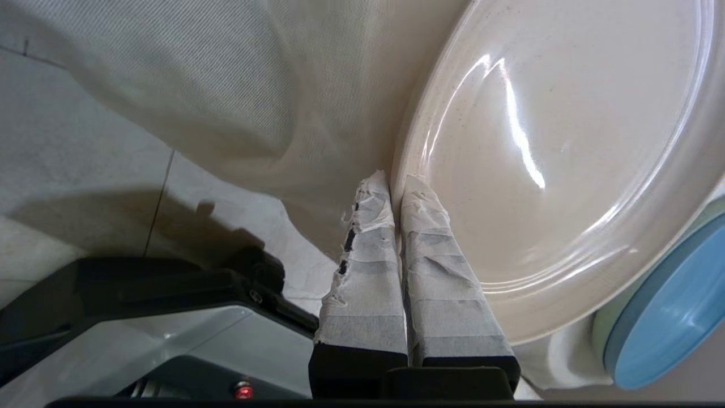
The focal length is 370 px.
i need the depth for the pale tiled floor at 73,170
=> 0.517 meters
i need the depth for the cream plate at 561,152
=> 0.176 meters
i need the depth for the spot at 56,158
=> 0.503 meters
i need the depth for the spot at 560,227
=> 0.195 meters
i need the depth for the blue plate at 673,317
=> 0.371 meters
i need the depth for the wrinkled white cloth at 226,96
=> 0.133 meters
